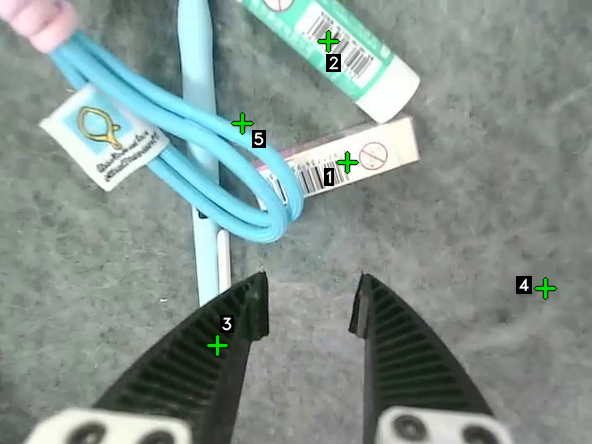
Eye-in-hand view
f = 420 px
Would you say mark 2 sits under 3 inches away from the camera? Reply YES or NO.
NO
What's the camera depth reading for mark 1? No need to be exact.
6 inches
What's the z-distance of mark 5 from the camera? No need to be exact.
6 inches
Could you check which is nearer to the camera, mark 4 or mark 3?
mark 3
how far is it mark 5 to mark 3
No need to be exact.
3 inches
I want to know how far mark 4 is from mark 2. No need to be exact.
5 inches
